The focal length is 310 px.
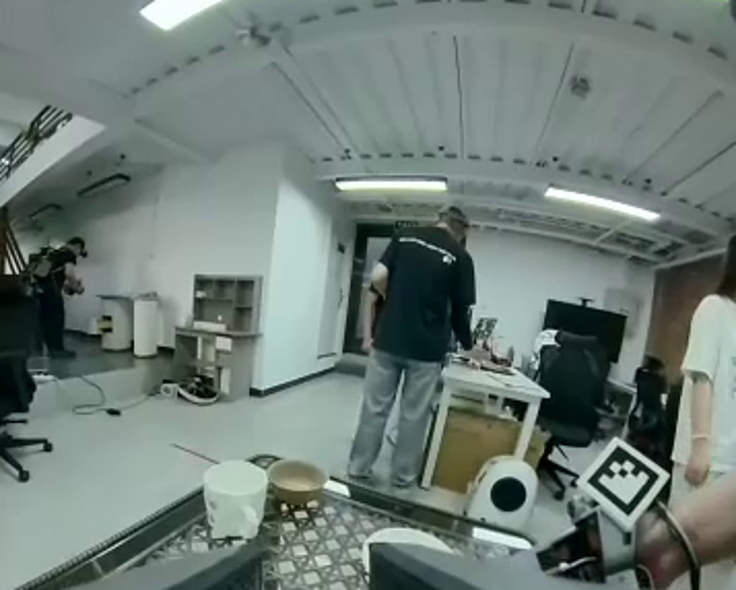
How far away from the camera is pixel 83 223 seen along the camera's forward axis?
4161 mm

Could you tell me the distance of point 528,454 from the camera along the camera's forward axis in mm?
1656

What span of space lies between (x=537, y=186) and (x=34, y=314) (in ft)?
14.824

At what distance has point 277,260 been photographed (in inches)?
131.47

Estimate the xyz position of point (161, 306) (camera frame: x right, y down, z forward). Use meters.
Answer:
(-2.633, 0.016, 3.541)

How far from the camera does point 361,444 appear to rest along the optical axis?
5.078 feet

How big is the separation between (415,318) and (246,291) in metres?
2.238

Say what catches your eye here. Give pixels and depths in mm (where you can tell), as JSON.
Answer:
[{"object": "tan bowl", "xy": [295, 485]}, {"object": "white mug", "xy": [233, 498], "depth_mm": 336}]

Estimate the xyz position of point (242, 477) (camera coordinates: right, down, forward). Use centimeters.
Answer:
(-19.3, 27.9, 39.9)

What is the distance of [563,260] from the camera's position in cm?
456.6

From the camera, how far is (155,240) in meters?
3.666

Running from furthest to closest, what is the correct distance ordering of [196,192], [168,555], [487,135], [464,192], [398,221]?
[398,221] → [464,192] → [196,192] → [487,135] → [168,555]

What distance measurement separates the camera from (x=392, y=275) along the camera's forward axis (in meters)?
1.641

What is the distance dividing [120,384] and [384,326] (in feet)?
8.783

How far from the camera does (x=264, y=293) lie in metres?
3.218

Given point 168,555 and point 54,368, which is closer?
point 168,555

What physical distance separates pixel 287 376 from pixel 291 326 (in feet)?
2.055

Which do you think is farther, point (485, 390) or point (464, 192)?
point (464, 192)
